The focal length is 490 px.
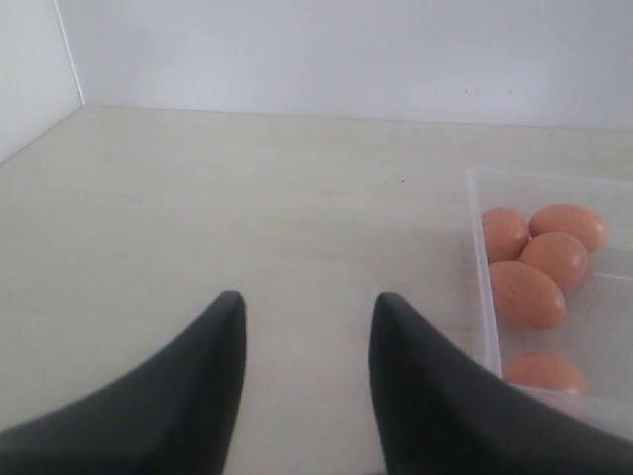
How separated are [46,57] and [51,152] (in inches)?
5.55

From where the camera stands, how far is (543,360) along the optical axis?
288mm

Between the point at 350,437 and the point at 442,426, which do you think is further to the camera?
the point at 350,437

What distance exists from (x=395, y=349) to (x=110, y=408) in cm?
5.4

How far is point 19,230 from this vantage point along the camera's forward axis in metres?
0.47

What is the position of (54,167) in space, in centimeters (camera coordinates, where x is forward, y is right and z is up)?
(58.2, -30.9, 5.7)

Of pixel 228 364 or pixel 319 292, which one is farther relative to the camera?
pixel 319 292

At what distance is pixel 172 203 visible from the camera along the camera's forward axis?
0.51 m

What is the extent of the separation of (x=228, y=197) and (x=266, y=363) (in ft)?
0.76

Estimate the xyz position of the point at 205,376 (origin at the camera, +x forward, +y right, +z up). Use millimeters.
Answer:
(78, -17, -25)

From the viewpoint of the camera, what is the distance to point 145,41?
67.1 cm

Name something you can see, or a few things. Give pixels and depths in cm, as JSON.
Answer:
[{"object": "box wall", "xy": [484, 269], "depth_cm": 30.3}]

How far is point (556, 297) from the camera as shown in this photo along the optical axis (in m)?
0.33

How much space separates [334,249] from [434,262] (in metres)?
0.09

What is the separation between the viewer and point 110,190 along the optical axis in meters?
0.54

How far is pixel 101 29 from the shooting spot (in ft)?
2.20

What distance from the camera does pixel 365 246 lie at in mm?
442

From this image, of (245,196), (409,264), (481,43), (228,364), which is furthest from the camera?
(481,43)
